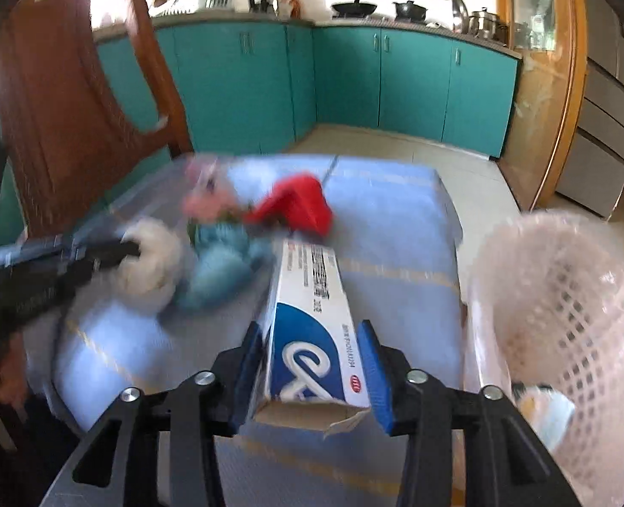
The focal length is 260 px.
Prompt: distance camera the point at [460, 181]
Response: 115.8 centimetres, roughly.

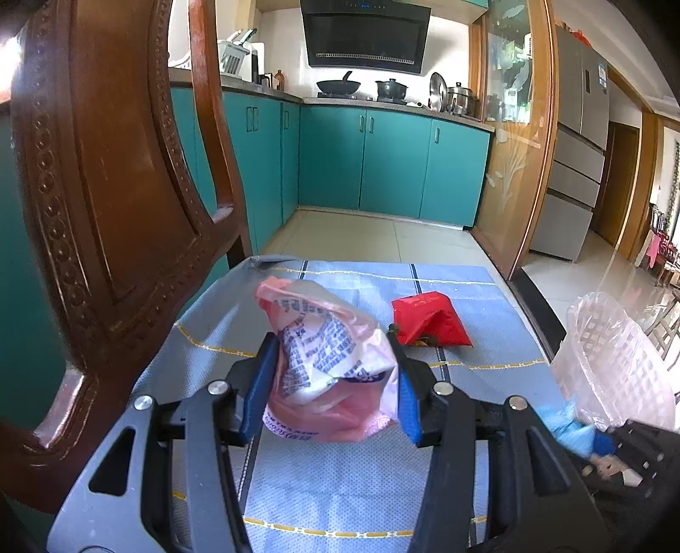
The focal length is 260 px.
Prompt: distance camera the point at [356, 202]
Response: 170.1 centimetres, roughly.

